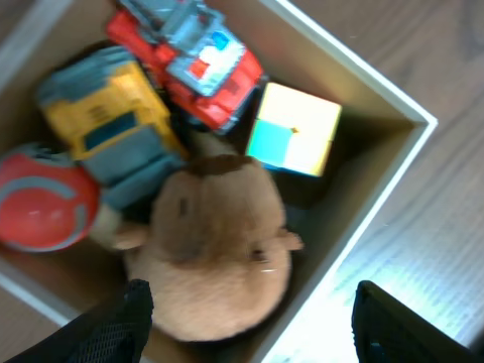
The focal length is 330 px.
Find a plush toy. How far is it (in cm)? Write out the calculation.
Pixel: (210, 258)
Edge pixels: (173, 176), (250, 325)
Size in the image = √((250 - 173)² + (325 - 176)²) = 168 px
Actual size ≈ 8.7 cm
Distance from the camera = focal length · actual size / size in the image = 330 · 8.7 / 168 = 17.1 cm
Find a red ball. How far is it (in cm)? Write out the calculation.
Pixel: (37, 193)
Edge pixels: (3, 243), (73, 162)
Size in the image = √((73 - 3)² + (243 - 162)²) = 107 px
Actual size ≈ 5.2 cm
Distance from the camera = focal length · actual size / size in the image = 330 · 5.2 / 107 = 16.0 cm
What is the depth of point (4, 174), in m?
0.16
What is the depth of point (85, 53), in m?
0.20
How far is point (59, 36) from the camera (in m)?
0.17
